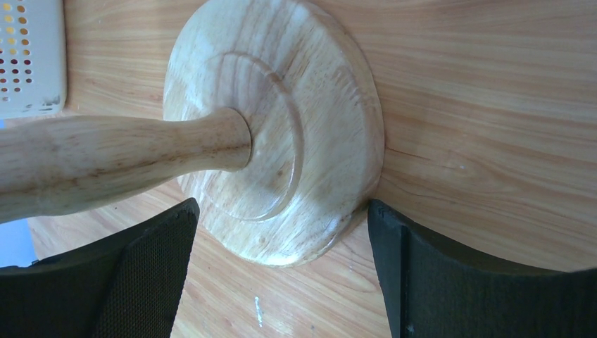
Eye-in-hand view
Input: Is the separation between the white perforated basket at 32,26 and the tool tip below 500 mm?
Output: yes
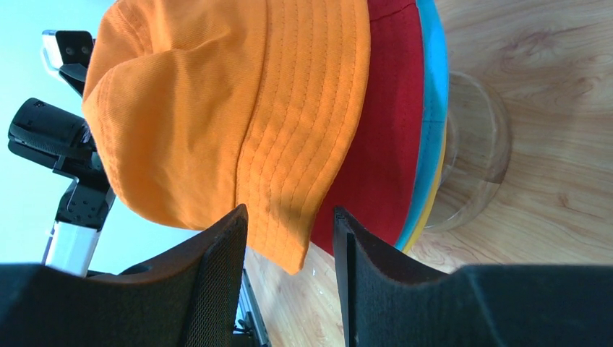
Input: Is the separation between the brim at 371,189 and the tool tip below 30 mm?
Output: no
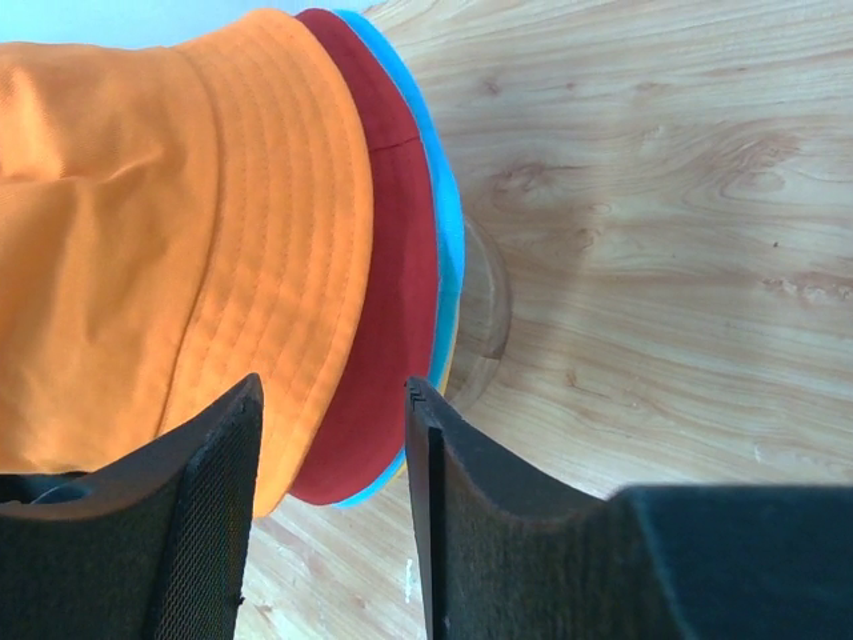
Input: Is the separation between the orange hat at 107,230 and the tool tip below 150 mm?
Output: yes
